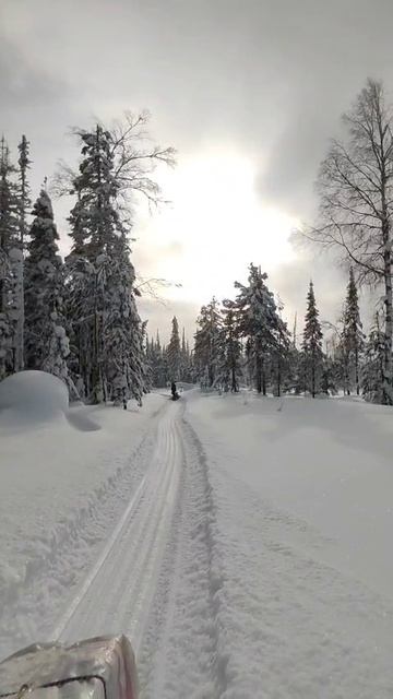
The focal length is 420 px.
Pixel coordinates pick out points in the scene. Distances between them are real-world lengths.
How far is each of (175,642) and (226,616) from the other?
1.79ft

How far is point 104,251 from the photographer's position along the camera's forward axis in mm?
23000

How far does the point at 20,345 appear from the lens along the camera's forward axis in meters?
23.8

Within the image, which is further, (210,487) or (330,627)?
(210,487)

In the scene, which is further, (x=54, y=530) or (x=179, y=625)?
(x=54, y=530)

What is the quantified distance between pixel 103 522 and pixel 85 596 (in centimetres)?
255

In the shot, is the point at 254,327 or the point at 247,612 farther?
the point at 254,327

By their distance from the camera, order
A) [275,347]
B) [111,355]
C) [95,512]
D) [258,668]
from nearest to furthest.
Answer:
[258,668]
[95,512]
[111,355]
[275,347]

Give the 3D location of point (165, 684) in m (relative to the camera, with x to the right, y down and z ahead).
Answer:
(-0.26, 2.76, 3.48)

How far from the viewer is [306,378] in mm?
50094

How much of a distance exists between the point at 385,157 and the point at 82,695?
53.8ft

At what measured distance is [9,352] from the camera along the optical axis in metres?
27.3

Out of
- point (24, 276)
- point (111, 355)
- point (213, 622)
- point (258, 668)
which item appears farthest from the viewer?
point (24, 276)

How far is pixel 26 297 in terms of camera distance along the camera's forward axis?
93.5 feet

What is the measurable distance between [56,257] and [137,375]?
30.2ft

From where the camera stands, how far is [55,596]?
16.5ft

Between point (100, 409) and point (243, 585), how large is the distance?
18.1 m

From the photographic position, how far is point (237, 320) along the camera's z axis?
146 ft

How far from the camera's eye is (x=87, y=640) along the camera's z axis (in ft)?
11.4

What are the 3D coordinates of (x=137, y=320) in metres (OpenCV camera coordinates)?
(-3.63, -1.76, 25.72)

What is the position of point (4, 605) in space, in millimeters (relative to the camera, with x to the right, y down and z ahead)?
(-2146, 2867, 4727)

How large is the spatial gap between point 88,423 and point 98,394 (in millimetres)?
6879

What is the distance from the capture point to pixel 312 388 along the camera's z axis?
149 feet
